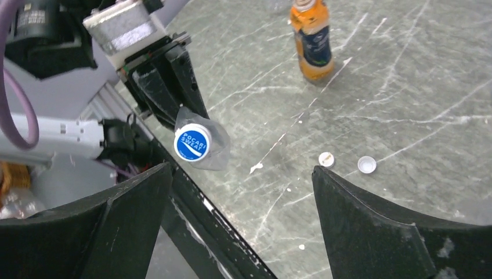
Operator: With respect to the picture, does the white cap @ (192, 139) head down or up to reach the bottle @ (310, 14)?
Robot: up
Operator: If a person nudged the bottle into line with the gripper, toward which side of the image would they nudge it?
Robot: left
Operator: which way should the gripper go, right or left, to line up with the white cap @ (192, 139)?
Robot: left
